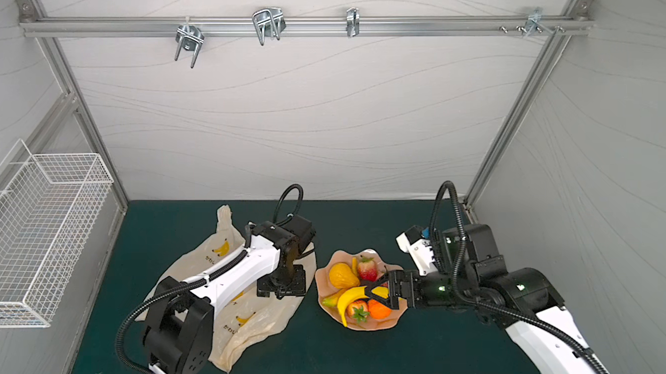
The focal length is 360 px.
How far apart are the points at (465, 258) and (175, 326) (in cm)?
44.8
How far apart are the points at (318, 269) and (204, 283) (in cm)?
51.5
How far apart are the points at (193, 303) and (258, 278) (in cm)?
12.3
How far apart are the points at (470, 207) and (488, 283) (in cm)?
88.9
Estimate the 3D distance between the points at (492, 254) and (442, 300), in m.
0.110
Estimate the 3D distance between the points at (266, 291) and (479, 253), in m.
0.439
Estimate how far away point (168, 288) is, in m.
0.517
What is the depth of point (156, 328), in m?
0.523
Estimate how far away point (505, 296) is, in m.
0.480
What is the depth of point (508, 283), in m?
0.488
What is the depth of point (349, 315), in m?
0.932
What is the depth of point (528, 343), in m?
0.473
